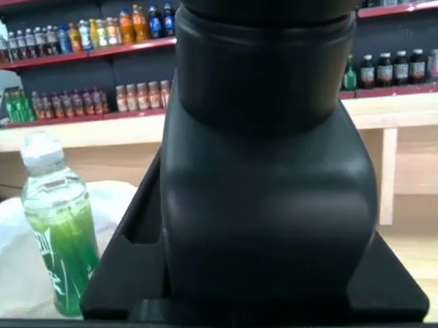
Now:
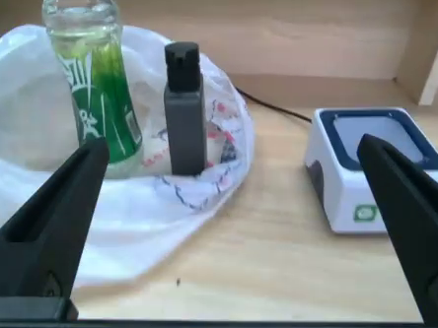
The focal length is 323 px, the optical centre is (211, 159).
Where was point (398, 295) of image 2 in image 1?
out of view
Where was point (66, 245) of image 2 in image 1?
on the gripper
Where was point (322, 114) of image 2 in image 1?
hidden
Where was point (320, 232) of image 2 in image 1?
out of view
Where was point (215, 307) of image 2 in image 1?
out of view
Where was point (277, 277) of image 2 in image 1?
out of view
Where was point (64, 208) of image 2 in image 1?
on the gripper
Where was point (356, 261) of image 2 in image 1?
out of view
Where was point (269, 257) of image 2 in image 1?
out of view
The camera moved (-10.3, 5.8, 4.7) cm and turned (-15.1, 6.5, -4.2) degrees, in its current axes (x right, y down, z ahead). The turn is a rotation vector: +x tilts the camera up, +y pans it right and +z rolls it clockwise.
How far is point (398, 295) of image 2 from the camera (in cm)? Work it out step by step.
In image 1: out of view, so can't triangulate
Depth by eye ≈ 25.4 cm
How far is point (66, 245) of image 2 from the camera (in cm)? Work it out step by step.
In image 1: it moves with the camera, so can't triangulate
Depth by eye ≈ 8.8 cm
